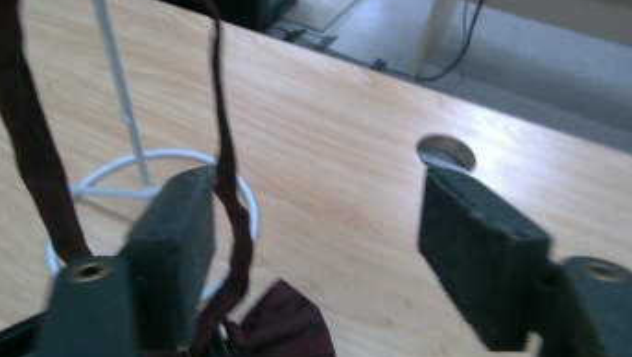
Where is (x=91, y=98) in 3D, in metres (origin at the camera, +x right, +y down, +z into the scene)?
(-0.205, -0.073, 0.350)

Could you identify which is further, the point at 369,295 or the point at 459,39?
the point at 459,39

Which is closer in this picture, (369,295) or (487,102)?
(369,295)

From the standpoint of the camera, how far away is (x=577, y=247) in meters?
0.293

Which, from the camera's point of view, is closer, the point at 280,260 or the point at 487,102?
the point at 280,260

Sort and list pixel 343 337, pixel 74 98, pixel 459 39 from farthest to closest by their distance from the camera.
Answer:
1. pixel 459 39
2. pixel 74 98
3. pixel 343 337

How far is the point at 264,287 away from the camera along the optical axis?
0.248m

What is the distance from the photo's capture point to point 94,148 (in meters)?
0.310

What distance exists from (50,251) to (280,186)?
0.525ft

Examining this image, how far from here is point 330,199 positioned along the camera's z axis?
30.1cm

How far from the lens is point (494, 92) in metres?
1.683

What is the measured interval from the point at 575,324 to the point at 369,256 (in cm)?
21.1

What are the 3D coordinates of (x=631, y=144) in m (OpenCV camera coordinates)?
(1.146, -0.125, 1.541)

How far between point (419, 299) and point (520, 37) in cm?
211.8

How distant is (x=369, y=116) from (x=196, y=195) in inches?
11.99

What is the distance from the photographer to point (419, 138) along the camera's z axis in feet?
1.173

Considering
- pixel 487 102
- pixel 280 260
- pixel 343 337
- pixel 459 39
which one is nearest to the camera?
pixel 343 337

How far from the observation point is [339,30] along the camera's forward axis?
6.184 feet

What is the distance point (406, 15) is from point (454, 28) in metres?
0.373

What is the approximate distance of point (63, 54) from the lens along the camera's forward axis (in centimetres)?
39.1

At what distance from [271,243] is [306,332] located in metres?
0.069

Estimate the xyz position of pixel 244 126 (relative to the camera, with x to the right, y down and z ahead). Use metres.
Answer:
(-0.063, -0.046, 0.345)

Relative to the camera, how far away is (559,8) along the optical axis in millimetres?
1292
